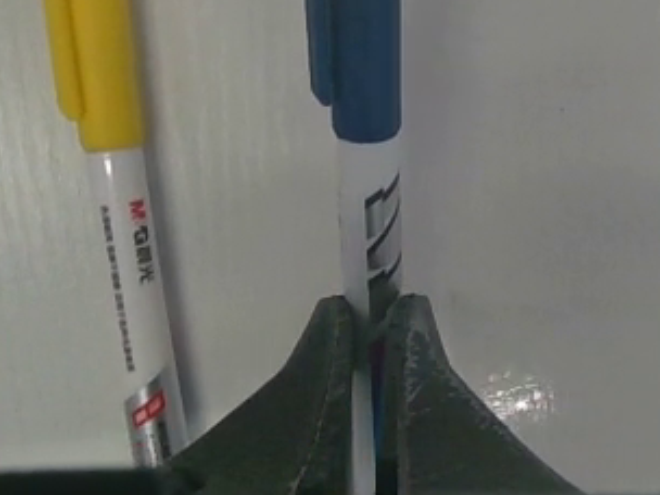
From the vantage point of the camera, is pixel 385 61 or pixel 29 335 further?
pixel 29 335

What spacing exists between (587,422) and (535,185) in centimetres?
5.4

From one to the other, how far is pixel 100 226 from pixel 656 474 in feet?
0.425

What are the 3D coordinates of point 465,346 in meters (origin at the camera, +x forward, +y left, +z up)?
(0.175, -0.028, -0.020)

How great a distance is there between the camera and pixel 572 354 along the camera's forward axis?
0.178 m

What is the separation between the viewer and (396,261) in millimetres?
140

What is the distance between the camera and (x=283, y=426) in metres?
0.092

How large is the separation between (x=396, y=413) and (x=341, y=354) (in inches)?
0.81

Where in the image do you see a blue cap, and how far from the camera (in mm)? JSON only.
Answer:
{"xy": [354, 3], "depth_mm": 119}

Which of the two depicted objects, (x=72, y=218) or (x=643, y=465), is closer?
(x=72, y=218)

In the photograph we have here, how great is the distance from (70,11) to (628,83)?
0.108m

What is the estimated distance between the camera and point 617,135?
16.9 cm

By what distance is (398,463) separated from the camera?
81 millimetres

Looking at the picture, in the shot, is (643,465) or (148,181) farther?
(643,465)

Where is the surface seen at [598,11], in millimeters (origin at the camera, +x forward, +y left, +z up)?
(164, -54, 48)

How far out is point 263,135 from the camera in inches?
6.40

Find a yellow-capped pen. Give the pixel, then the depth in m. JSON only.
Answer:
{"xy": [100, 79], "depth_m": 0.149}

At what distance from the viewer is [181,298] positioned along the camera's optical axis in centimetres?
16.8

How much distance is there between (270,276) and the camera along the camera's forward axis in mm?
168
